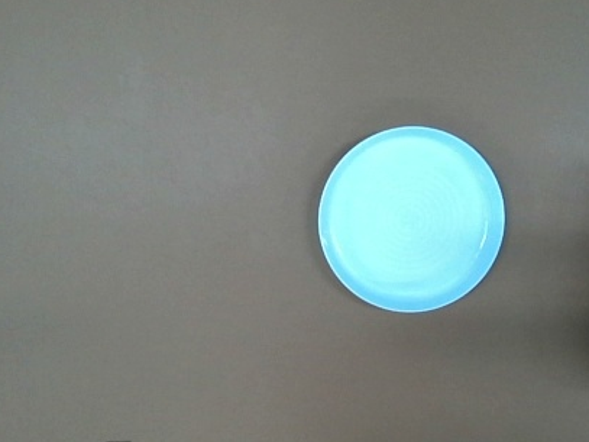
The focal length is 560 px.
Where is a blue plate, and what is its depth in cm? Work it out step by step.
Location: (411, 203)
Edge pixels: (411, 126), (411, 312)
Span in the image = 312 - 126 = 186 px
True span ≈ 18.6 cm
Distance from the camera = focal length × true span / span in the image = 560 × 18.6 / 186 = 56.0 cm
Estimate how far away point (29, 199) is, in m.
0.585
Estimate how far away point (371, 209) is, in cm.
57.3
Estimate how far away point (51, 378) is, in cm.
61.1
